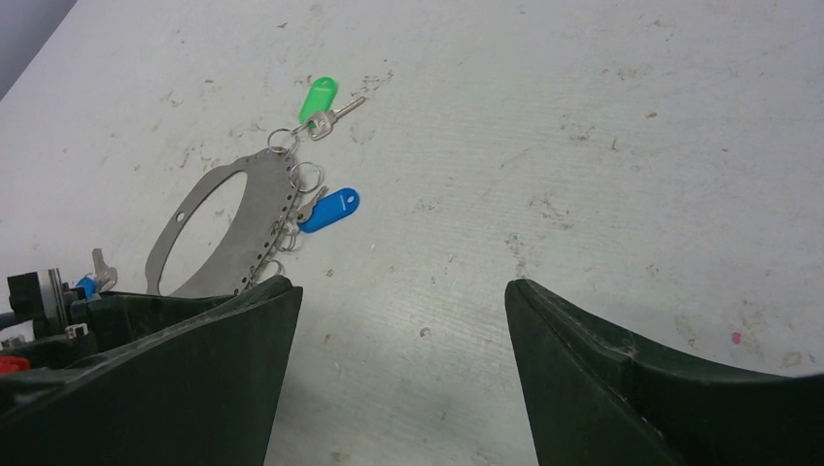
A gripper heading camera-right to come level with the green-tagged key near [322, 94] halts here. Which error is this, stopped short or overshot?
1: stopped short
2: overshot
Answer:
2
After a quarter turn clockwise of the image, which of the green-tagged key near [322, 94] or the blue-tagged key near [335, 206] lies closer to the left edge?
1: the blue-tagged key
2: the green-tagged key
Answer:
1
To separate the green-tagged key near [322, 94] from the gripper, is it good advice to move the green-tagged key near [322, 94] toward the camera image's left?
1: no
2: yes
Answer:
2
